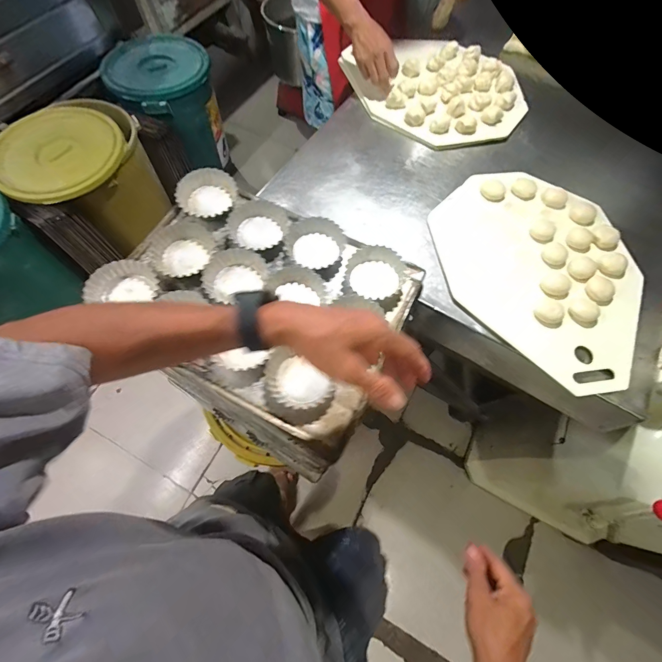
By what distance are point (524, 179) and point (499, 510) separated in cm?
112.9

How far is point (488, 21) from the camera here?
2.851ft

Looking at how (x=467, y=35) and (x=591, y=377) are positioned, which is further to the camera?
(x=467, y=35)

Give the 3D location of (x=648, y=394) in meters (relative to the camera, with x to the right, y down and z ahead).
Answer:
(0.559, 0.113, 0.557)

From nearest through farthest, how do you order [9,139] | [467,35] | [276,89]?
[467,35] < [9,139] < [276,89]

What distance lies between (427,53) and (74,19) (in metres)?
1.317

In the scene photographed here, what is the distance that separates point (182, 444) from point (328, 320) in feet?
3.961

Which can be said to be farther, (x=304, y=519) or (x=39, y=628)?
(x=304, y=519)

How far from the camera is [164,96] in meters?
1.241

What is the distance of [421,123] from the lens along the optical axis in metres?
0.767

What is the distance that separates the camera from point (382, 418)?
1278 mm

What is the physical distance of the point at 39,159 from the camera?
997 millimetres

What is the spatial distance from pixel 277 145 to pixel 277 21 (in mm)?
512

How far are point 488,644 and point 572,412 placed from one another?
1.454ft

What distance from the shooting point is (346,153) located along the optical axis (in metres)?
0.760

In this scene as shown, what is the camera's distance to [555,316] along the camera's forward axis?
22.63 inches

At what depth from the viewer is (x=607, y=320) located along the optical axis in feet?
1.922

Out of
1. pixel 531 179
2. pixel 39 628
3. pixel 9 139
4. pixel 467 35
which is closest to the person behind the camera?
pixel 39 628

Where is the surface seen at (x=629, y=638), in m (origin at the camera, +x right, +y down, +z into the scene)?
(0.979, 1.009, 1.036)

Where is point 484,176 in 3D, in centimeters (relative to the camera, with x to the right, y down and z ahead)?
(35.2, -35.3, 72.2)

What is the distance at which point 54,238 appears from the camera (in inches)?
44.67

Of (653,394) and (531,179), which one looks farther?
(531,179)

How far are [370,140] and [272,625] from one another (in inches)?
35.51
